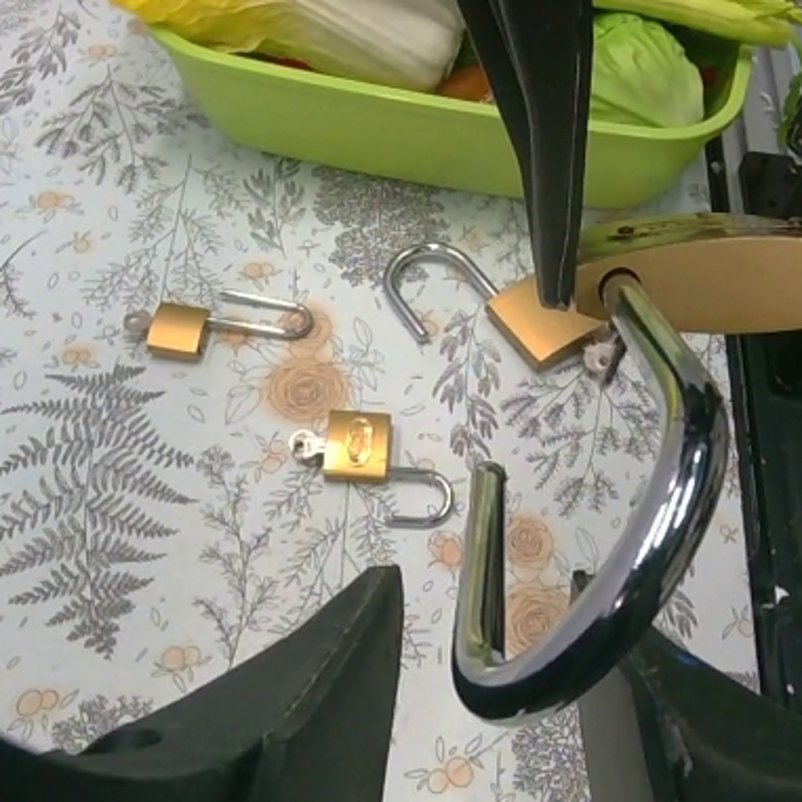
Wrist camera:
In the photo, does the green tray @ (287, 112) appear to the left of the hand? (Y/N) Y
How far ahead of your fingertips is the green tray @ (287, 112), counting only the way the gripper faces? 37.6 cm
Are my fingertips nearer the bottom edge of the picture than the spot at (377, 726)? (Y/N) N
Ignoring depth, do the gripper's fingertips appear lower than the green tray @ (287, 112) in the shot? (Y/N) Y
